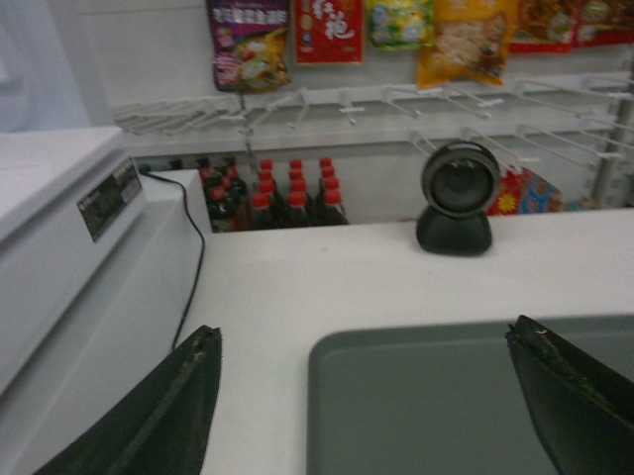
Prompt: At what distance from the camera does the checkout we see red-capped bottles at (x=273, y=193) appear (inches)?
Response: 32.6

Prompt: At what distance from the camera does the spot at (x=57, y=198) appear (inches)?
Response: 10.4

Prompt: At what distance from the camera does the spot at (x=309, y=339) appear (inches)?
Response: 15.7

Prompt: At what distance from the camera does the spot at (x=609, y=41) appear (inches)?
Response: 34.0

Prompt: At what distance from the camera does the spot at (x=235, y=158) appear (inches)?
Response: 39.4

